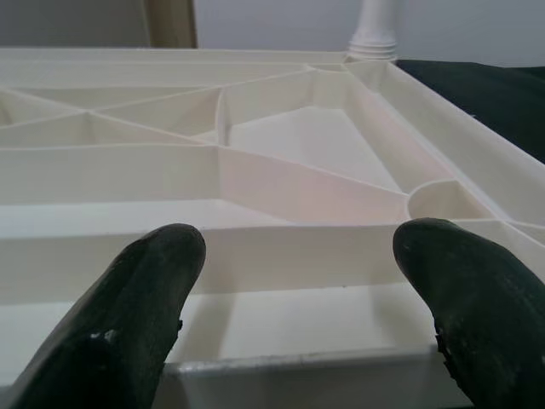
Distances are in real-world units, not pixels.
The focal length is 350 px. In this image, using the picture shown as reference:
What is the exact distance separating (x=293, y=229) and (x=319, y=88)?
0.205 metres

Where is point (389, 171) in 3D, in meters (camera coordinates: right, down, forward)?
(0.071, -0.017, 0.209)

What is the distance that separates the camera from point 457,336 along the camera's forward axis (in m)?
0.072

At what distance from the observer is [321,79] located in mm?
288

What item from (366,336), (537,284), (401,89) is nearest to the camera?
(537,284)

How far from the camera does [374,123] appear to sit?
23.9 centimetres

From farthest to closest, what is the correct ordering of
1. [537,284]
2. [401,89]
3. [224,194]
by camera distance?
[401,89]
[224,194]
[537,284]

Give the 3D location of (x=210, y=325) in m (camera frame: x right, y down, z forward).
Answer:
(-0.022, 0.045, 0.123)

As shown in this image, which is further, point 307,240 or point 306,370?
point 307,240

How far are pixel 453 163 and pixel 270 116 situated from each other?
139 millimetres

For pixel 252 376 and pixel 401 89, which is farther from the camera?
pixel 401 89

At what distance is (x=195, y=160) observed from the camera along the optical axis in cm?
17.0

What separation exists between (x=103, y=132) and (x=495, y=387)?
211 mm

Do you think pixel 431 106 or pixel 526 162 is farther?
pixel 431 106

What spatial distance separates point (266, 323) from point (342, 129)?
180 millimetres

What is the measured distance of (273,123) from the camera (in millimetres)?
267

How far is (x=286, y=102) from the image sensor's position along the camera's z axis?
28.1 centimetres

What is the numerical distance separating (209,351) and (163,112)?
0.536 feet

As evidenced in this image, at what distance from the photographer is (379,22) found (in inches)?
13.98

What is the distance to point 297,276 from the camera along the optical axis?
0.436 feet

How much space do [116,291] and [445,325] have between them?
7.0 centimetres

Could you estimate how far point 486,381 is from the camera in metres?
0.064

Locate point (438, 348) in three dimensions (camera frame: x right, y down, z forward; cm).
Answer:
(3.8, 3.4, 7.9)
